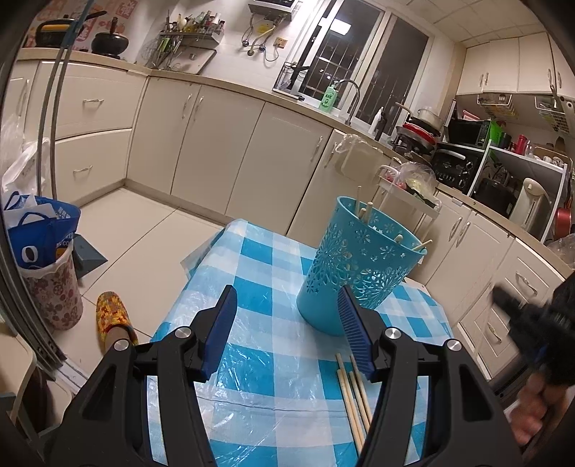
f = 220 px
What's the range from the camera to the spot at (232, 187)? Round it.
1.2 metres
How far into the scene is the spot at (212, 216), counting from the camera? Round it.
1.3 metres
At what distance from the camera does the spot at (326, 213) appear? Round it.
1.2 metres
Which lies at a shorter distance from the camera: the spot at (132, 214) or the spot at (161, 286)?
The spot at (161, 286)
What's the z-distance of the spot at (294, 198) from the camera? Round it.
1.2 metres
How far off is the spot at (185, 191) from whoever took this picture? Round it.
1.2 metres
